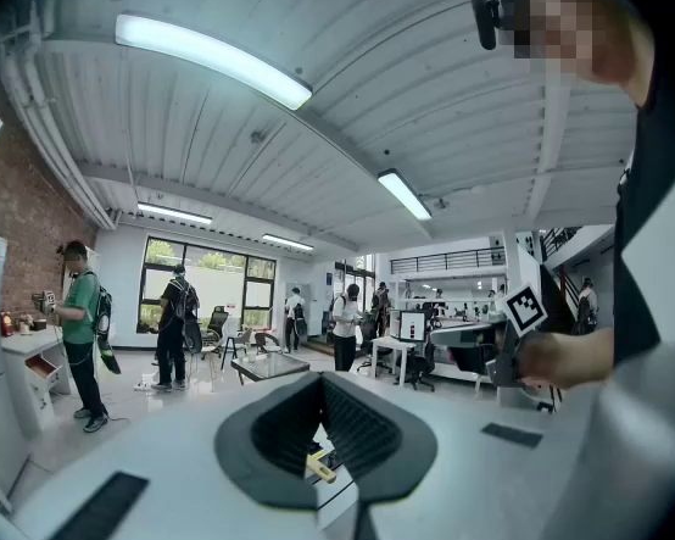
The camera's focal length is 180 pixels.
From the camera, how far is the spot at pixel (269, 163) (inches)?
It's 76.5 inches away.
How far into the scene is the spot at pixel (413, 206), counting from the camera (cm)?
Around 221.4 centimetres.
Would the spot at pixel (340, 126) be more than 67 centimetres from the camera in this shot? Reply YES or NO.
YES.
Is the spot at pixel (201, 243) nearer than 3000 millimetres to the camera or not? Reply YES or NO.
NO.
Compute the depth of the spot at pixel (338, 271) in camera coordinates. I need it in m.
It's roughly 5.884 metres from the lens.
